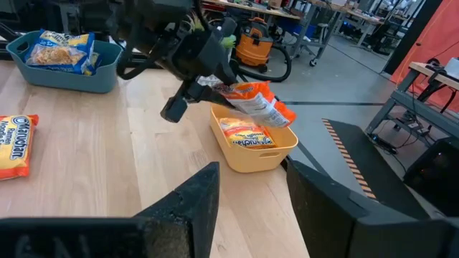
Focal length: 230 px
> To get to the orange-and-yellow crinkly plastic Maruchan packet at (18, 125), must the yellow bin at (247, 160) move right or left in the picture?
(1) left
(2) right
1
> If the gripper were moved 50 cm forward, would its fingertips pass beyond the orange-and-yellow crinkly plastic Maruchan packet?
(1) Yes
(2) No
1
